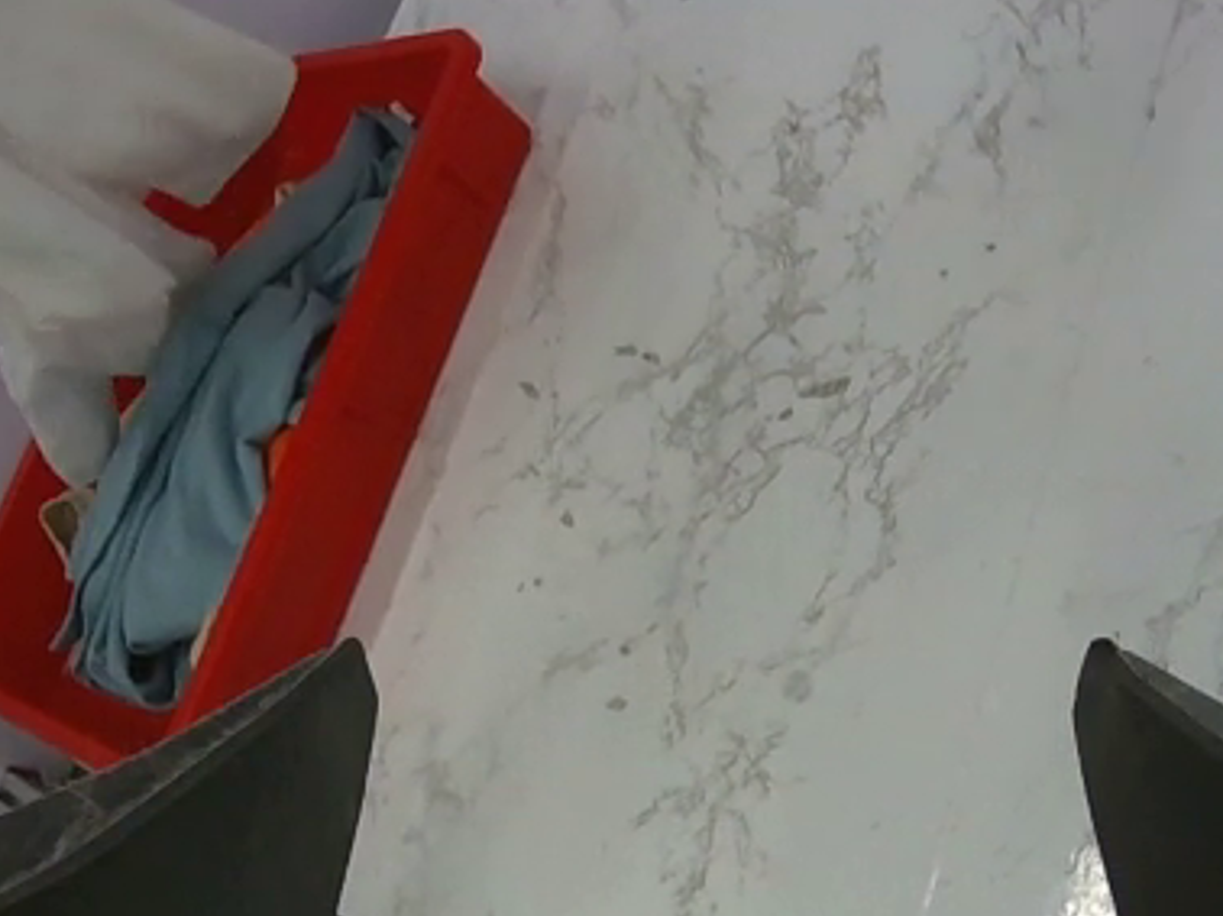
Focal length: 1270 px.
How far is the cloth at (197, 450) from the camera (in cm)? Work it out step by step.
Real span ≈ 32.5 cm
Edge pixels: (97, 687), (317, 172)
Span in the image = √((317 − 97)² + (687 − 172)²) = 560 px
Depth = focal length × real span ÷ span in the image = 1270 × 32.5 ÷ 560 = 73.7 cm
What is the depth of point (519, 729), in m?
0.592
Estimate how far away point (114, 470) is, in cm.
71.9
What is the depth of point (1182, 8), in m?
0.530
